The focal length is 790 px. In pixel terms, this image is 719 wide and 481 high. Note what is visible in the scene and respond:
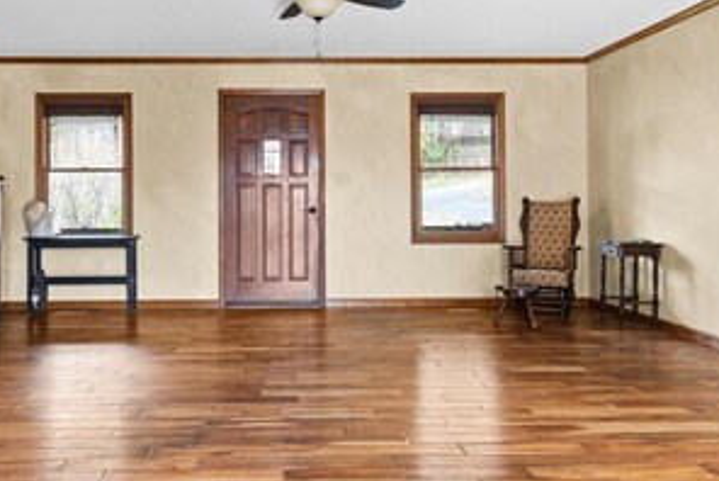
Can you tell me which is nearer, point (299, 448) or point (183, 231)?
point (299, 448)

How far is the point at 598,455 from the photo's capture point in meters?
3.40

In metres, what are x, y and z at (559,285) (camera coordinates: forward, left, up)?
(7.11, -1.72, -0.37)

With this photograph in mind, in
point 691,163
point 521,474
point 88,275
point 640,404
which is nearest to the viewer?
point 521,474

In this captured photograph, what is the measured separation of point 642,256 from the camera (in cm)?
685

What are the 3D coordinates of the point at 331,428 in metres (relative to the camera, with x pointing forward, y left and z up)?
(3.71, 0.14, -0.86)

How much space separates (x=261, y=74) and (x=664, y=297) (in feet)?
13.7

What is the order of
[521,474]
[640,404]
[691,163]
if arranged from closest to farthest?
[521,474] → [640,404] → [691,163]

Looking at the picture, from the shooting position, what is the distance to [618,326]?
269 inches

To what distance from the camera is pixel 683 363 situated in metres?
5.37

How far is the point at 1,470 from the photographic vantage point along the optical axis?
10.1ft

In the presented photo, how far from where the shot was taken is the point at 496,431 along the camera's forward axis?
3.72 metres

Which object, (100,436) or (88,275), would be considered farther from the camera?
(88,275)

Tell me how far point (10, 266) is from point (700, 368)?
6.06 meters

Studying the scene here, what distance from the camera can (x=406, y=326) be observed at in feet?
22.3

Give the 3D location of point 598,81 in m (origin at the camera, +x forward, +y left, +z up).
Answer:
(7.88, -2.32, 1.58)

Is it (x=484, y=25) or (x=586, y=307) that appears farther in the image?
(x=586, y=307)

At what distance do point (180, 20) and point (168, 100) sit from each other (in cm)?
174

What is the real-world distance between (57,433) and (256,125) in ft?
15.6

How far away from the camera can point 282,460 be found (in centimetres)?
326

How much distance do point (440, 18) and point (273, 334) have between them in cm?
284

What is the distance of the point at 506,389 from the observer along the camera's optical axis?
4536 mm

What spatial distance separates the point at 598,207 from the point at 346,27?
3.19 metres
